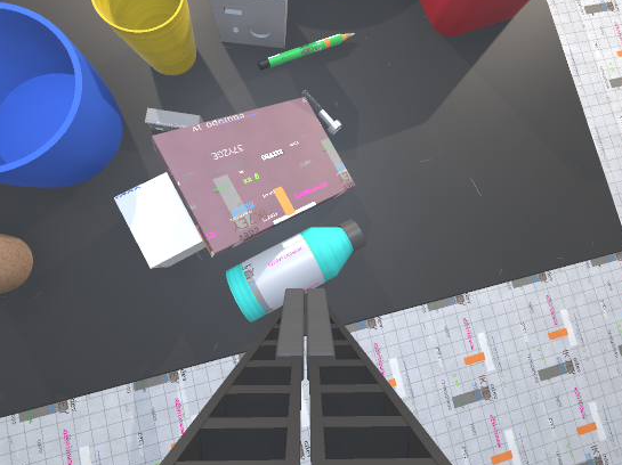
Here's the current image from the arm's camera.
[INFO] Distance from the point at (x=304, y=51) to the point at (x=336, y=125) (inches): 4
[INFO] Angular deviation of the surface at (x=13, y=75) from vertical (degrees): 12
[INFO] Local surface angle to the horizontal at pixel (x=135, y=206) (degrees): 0
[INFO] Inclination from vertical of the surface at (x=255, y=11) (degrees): 0
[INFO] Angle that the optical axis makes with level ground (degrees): 83
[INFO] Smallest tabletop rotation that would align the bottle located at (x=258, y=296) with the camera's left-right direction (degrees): 28
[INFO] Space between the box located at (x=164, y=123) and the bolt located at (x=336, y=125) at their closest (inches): 4
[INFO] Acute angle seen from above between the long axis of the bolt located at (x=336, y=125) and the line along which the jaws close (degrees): 48
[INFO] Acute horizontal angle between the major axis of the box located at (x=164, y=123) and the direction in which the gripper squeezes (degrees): 7
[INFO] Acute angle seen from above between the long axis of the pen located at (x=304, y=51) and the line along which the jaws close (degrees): 23
